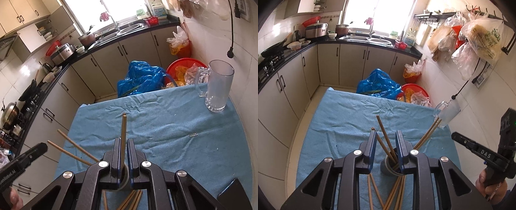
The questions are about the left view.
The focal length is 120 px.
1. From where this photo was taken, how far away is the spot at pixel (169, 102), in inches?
Approximately 15.6 in.
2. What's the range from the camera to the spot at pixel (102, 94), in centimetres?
Approximately 177.8 cm.
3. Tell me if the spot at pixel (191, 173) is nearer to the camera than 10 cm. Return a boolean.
False
